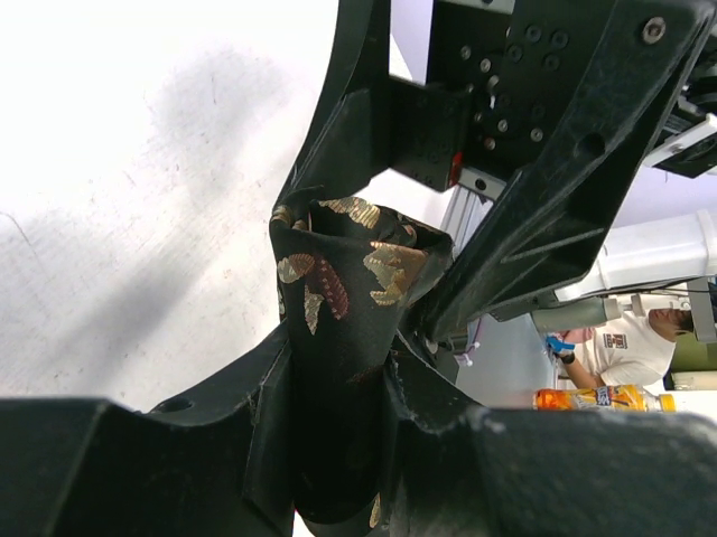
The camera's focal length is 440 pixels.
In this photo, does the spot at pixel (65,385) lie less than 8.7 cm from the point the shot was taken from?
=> nope
